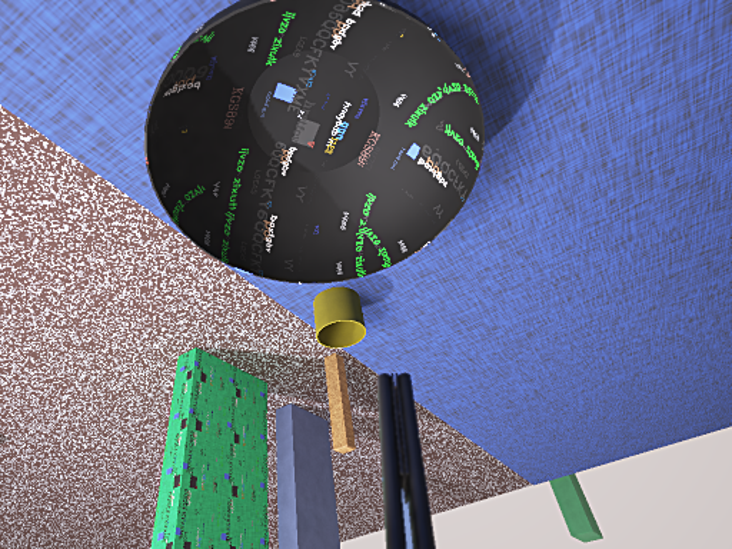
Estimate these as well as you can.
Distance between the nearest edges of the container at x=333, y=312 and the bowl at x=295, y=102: 10.5 cm
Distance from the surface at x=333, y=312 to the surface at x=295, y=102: 22.2 cm
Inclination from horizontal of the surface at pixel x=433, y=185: 60°
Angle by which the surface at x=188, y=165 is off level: 55°
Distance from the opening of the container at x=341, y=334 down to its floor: 4.0 cm
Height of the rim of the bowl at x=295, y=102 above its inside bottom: 7.3 cm
